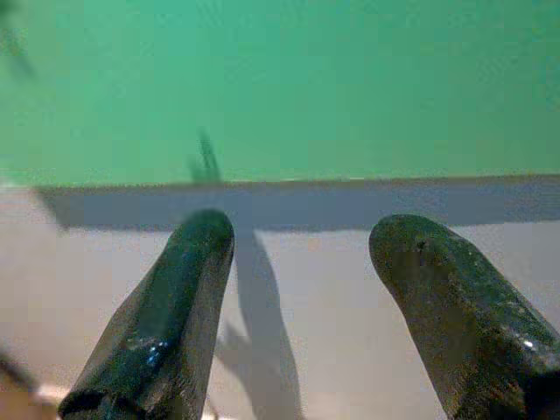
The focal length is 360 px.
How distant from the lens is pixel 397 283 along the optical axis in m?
0.090

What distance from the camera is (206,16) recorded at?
11.0 centimetres

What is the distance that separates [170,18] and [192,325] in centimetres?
9.7

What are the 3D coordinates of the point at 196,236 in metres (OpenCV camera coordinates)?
(-0.019, 0.007, 0.081)

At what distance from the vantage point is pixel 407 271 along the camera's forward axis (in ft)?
0.276

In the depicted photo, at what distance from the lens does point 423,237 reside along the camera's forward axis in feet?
0.256

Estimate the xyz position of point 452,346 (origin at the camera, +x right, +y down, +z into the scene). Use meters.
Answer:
(0.033, 0.027, 0.068)

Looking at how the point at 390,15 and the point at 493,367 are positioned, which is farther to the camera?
the point at 390,15

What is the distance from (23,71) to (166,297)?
0.426ft

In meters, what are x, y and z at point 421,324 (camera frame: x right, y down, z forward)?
(0.032, 0.027, 0.080)

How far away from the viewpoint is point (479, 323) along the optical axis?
60 mm

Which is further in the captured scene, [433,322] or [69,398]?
[433,322]

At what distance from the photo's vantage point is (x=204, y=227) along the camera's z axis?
3.44 inches

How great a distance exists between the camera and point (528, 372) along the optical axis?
54mm

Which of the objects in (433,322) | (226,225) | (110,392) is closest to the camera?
(110,392)

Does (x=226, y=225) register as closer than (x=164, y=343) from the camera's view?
No

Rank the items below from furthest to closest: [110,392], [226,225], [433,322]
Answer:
[226,225], [433,322], [110,392]

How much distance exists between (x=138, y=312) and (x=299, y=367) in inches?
11.12

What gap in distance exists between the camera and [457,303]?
0.065 meters

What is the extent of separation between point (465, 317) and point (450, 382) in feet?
0.055

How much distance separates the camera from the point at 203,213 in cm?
9.8
